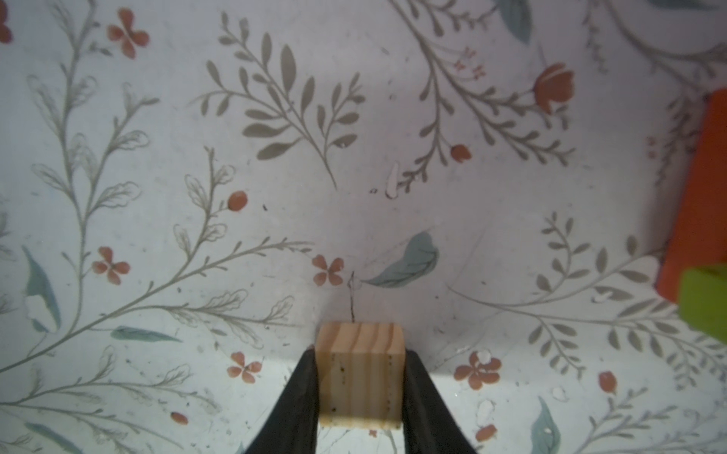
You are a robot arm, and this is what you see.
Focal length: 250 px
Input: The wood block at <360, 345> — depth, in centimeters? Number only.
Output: 8.5
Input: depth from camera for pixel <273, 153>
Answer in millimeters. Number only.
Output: 83
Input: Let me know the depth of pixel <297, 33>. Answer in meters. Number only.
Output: 0.075
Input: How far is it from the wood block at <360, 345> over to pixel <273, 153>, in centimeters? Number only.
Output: 6.7
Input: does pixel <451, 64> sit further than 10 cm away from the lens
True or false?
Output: false
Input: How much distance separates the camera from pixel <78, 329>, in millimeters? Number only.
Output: 104
